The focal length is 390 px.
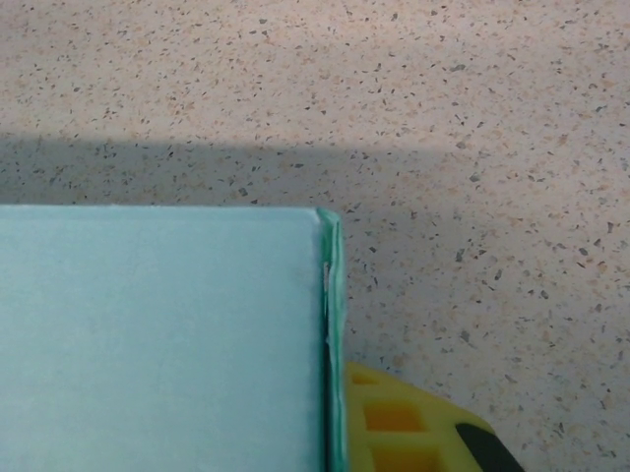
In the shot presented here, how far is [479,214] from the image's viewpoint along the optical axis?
16.1cm

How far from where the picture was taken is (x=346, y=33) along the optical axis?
203mm

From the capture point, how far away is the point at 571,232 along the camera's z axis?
15.4 cm

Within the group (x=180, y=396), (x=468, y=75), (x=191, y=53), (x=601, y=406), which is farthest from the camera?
(x=191, y=53)

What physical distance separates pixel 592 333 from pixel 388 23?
174 mm

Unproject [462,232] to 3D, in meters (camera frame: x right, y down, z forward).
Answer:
(0.060, -0.003, 0.159)

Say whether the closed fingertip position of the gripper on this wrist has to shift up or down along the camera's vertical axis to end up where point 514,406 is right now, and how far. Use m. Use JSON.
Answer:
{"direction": "down", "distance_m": 0.025}

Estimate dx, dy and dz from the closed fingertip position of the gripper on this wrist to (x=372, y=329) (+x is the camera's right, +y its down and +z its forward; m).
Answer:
(0.020, 0.000, 0.057)

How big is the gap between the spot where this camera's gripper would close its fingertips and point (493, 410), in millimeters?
79

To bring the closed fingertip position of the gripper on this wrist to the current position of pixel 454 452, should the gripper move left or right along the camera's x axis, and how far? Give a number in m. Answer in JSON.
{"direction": "right", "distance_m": 0.018}

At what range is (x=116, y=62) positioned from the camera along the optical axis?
0.215 metres

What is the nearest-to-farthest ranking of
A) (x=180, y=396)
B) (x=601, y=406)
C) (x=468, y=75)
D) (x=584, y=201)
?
(x=180, y=396) < (x=601, y=406) < (x=584, y=201) < (x=468, y=75)

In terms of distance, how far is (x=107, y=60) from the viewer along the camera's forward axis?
0.216 metres

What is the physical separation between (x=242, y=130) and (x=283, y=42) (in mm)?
57

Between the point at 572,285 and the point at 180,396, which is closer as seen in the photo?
the point at 180,396

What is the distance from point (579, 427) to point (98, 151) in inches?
9.36

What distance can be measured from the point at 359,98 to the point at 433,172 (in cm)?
5.3

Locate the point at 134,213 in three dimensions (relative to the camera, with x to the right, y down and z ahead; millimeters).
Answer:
(-27, -4, 58)

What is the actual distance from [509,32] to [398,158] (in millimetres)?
91

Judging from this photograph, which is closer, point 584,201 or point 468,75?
point 584,201

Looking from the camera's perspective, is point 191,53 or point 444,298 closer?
point 444,298

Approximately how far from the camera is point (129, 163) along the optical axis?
19.0 centimetres

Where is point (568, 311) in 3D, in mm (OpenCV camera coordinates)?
(95, 27, 144)

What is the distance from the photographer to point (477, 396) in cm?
13.8

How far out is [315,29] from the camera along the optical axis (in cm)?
20.6

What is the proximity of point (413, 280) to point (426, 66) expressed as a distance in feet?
0.359

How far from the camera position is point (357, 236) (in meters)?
0.164
